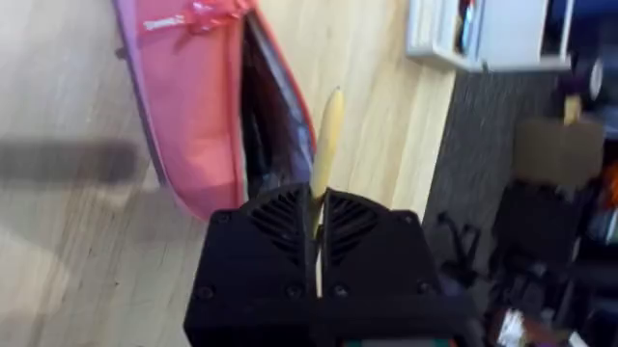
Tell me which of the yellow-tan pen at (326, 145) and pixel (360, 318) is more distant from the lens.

yellow-tan pen at (326, 145)

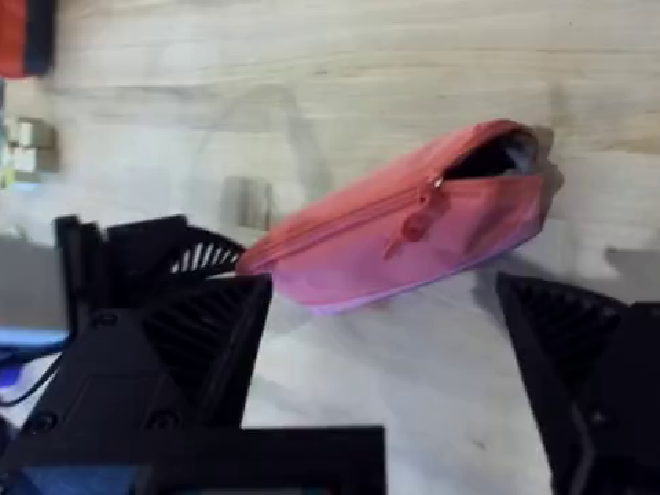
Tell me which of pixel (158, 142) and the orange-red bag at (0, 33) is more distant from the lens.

orange-red bag at (0, 33)

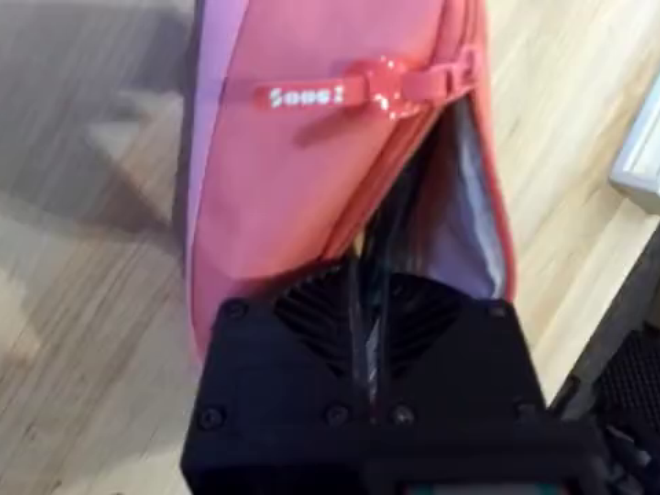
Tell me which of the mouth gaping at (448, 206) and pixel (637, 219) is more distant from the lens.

pixel (637, 219)

